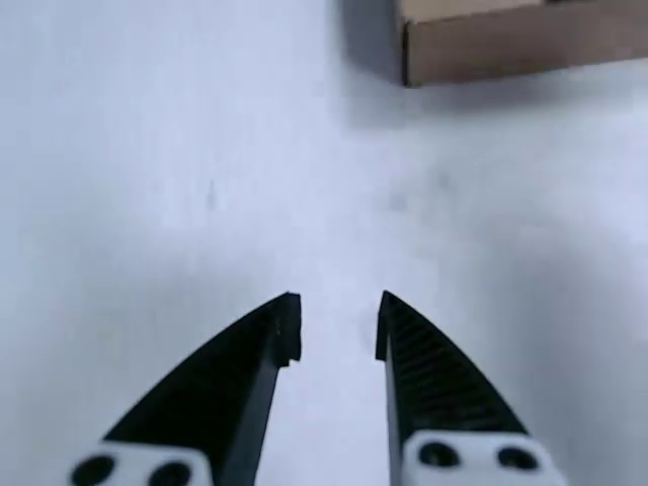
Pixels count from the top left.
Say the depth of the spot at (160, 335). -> about 22.8 centimeters
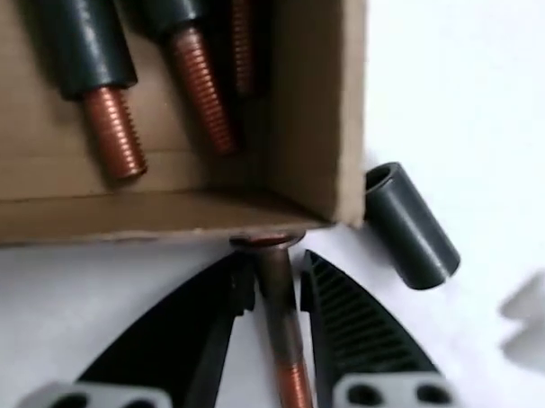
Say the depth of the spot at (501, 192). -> about 13.1 centimeters
